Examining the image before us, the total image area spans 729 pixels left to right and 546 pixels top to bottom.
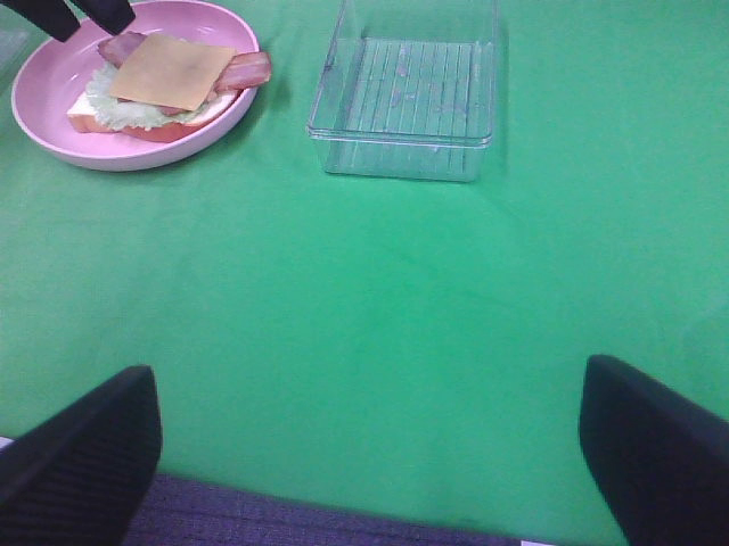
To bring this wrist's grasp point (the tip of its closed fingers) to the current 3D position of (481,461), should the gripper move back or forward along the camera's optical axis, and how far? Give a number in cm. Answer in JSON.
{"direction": "forward", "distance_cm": 18.5}

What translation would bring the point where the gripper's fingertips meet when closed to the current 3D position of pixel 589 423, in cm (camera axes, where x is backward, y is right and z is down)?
(0.3, 4.6, 0.4)

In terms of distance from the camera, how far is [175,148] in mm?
424

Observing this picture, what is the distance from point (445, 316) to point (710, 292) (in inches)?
6.35

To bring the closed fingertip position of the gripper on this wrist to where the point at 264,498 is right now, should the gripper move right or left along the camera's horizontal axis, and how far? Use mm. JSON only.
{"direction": "left", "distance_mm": 53}

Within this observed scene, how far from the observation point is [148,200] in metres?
0.43

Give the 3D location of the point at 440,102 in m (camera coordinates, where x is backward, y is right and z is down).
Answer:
(-0.466, 0.062, -0.123)

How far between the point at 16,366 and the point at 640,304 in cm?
38.6

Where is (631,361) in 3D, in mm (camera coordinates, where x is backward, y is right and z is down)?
(-331, 154, 62)

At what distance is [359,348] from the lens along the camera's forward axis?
1.139ft

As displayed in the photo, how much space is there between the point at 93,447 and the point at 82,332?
30.6 cm

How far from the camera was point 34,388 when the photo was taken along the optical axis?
346mm

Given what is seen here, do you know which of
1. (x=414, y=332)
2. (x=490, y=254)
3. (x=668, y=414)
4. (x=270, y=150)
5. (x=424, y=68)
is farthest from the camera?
(x=424, y=68)

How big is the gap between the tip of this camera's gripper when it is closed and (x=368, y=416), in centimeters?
21.2

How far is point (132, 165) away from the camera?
429 millimetres

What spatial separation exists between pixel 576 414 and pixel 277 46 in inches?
15.67

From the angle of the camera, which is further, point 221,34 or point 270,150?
point 221,34

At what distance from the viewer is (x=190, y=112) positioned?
0.43 m

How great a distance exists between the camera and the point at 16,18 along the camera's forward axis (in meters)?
0.58

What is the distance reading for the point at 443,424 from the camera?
0.32 meters

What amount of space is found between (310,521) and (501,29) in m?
0.43

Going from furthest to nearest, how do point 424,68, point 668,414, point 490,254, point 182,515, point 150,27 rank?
point 150,27 → point 424,68 → point 490,254 → point 182,515 → point 668,414

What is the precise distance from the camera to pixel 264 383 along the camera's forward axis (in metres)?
0.34

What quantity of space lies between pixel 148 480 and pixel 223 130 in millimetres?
358

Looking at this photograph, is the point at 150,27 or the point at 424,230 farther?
the point at 150,27

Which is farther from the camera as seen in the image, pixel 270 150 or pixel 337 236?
pixel 270 150

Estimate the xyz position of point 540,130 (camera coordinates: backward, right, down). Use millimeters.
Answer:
(-441, 135, -95)
